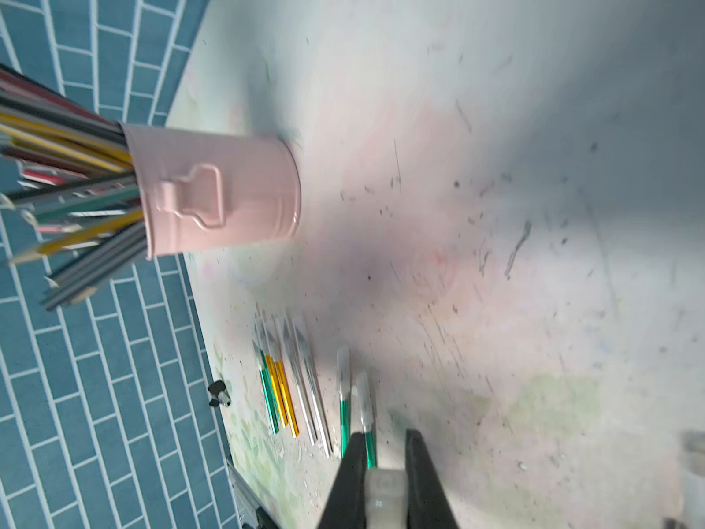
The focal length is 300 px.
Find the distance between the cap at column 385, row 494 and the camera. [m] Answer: 0.070 m
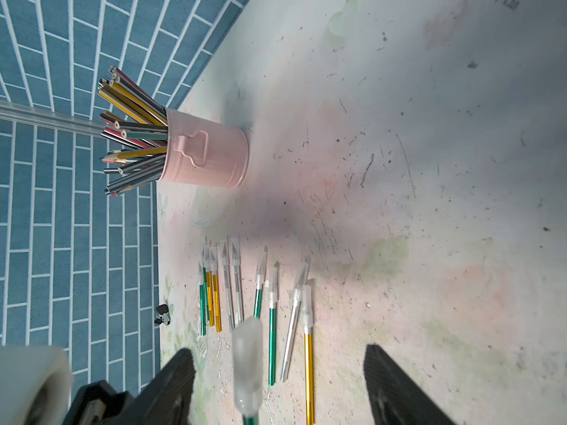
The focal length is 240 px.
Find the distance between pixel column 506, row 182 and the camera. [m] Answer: 0.153 m
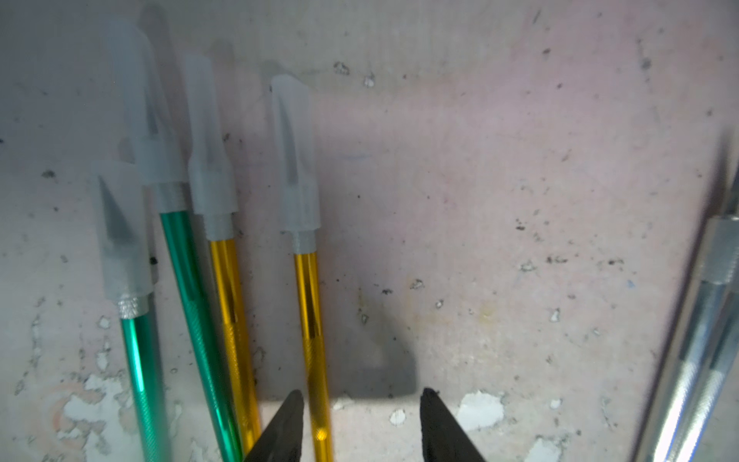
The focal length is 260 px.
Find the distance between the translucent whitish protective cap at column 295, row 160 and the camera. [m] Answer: 0.083 m
